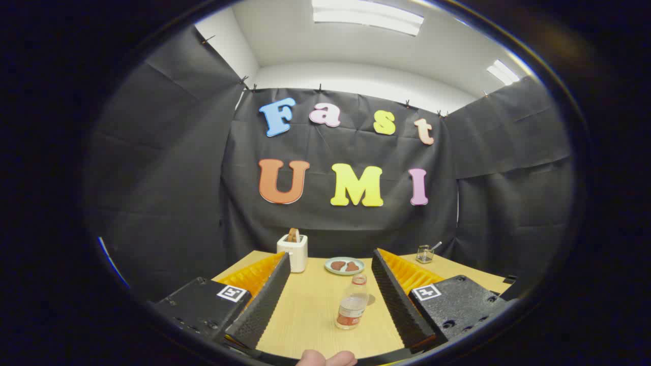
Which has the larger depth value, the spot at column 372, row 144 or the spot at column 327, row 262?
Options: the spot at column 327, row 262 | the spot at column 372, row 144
the spot at column 372, row 144
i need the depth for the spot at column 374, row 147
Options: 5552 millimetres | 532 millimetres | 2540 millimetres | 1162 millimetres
1162 millimetres
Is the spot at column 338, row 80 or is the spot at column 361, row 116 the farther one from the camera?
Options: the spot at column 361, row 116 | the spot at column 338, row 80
the spot at column 338, row 80
